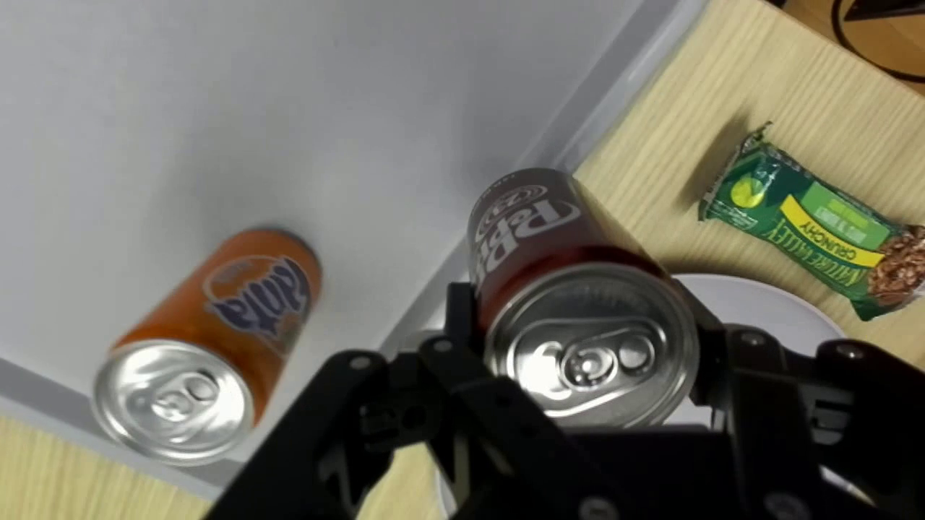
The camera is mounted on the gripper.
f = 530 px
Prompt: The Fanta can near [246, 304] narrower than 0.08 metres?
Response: yes

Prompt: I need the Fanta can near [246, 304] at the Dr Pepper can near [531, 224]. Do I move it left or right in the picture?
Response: right

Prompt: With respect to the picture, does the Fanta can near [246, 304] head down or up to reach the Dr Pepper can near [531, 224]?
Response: up

